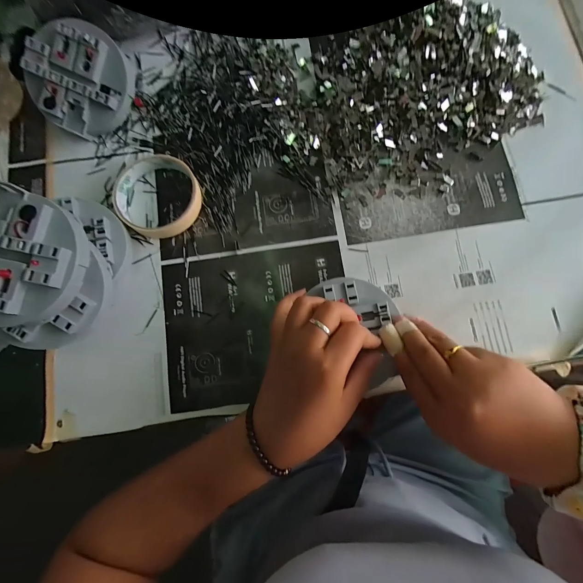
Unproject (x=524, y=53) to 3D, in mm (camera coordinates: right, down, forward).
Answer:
(254, -260, 325)

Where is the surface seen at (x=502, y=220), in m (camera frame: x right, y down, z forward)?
(0.216, -0.073, 0.304)

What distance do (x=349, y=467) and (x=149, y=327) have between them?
0.278 m

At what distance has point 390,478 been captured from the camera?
14.00 inches

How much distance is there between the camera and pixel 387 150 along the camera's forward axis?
1.032 ft

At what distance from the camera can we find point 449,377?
8.09 inches

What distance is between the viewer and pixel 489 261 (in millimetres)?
295

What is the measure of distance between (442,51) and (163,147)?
12.07 inches

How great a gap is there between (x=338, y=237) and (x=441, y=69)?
0.205 meters

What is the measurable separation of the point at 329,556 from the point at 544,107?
46.2 centimetres

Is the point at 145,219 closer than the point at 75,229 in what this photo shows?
No

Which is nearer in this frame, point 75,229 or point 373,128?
point 75,229

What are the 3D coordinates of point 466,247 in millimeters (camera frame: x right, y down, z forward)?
(175, -44, 298)

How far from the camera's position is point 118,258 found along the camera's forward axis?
0.914 feet

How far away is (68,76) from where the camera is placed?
292 mm

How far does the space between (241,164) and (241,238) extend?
8.3cm

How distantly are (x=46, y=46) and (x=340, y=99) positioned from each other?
29.3cm

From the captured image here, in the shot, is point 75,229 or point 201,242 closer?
point 75,229

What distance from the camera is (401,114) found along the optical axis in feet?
1.032

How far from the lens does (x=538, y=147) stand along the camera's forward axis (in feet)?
1.027

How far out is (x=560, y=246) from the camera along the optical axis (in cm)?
29.7
